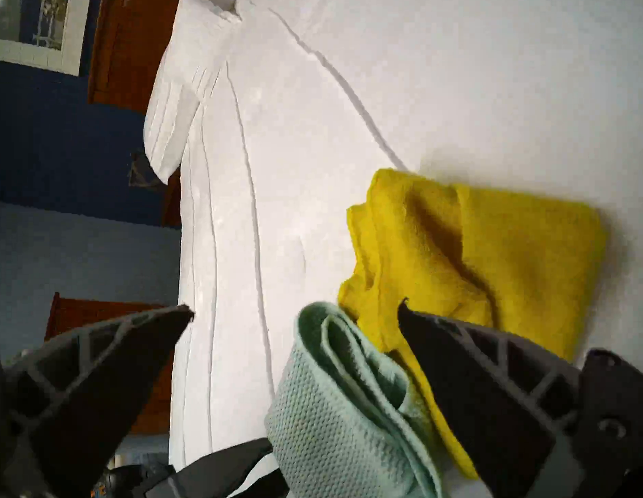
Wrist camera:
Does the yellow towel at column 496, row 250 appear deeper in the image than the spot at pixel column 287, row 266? no
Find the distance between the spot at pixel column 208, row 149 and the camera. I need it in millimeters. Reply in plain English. The depth of the spot at pixel column 208, row 149 is 986 millimeters.
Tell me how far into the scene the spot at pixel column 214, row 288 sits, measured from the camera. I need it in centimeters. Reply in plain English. The spot at pixel column 214, row 288 appears at a camera distance of 65.3 centimeters.
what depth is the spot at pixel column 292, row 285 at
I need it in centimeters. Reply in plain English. The z-distance from the camera to the spot at pixel column 292, row 285 is 36.5 centimeters.
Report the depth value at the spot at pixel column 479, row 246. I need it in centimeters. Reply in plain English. In camera coordinates, the spot at pixel column 479, row 246 has a depth of 15.0 centimeters.
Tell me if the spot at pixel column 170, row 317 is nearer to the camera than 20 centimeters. yes
